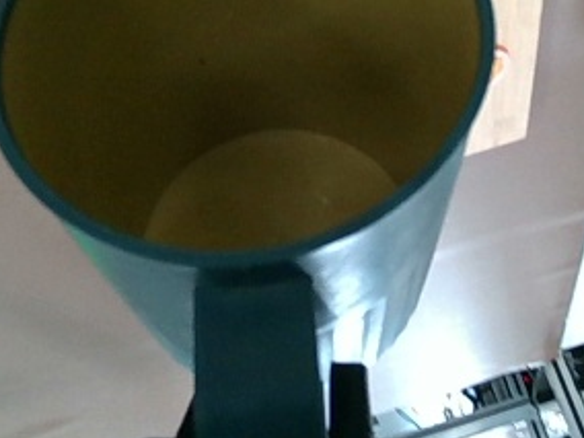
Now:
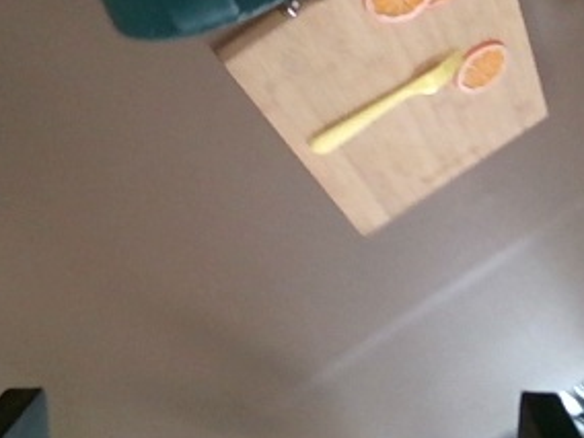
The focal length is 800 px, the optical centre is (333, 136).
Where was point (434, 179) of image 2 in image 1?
hidden
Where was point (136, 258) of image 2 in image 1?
hidden
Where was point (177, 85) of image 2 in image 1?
out of view
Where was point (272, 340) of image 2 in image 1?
hidden
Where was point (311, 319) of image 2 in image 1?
hidden
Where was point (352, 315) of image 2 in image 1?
hidden
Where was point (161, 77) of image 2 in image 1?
out of view
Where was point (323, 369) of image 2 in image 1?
hidden
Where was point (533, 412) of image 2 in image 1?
on the gripper
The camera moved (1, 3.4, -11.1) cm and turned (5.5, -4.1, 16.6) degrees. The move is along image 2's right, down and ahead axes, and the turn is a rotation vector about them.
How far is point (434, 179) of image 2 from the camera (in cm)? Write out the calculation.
Same point in image 1: hidden, so can't triangulate
Estimated depth ≈ 86.0 cm
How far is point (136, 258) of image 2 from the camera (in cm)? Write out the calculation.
Same point in image 1: hidden, so can't triangulate
Estimated depth ≈ 74.2 cm
